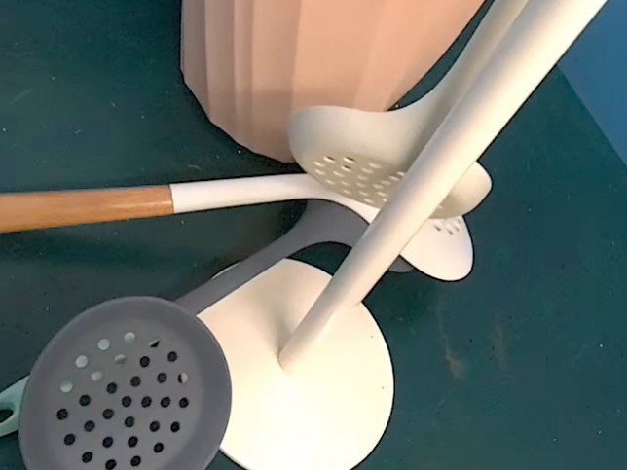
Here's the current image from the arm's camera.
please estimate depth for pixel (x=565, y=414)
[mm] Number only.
463
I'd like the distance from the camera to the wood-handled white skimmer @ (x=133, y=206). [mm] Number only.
373
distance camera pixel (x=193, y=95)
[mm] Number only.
476
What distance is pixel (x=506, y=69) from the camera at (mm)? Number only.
208
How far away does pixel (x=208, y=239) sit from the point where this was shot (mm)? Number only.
422
